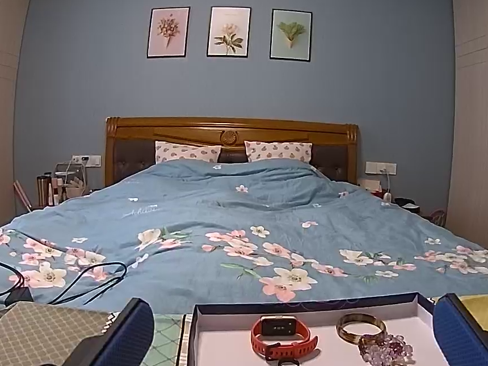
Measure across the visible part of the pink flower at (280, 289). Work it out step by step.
Real span ~ 7.6 cm
Edges: (259, 281), (295, 296)
Span in pixels = sqrt((295 - 259)**2 + (296 - 281)**2) = 39 px
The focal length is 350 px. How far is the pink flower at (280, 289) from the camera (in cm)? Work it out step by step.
Distance from the camera = focal length * real span / span in pixels = 350 * 7.6 / 39 = 68.2 cm
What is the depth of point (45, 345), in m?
0.295
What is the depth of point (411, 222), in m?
1.378
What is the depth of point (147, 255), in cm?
77.7
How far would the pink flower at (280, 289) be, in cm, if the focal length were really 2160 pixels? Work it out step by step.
Distance from the camera = focal length * real span / span in pixels = 2160 * 7.6 / 39 = 420.9 cm
